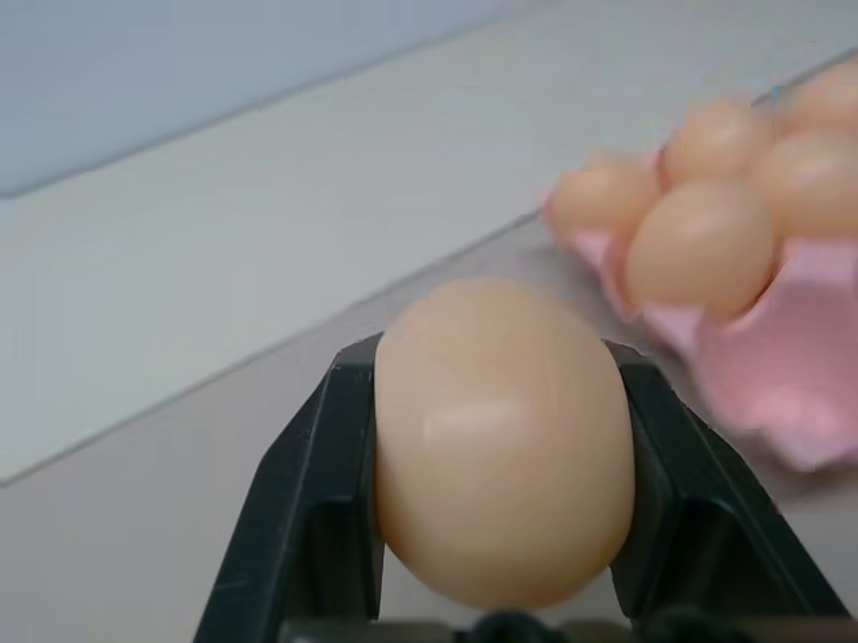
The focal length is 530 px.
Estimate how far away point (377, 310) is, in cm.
21.1
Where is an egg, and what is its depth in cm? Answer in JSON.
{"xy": [504, 458], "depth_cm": 6.1}
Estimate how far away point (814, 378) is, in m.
0.131
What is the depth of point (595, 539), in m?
0.062
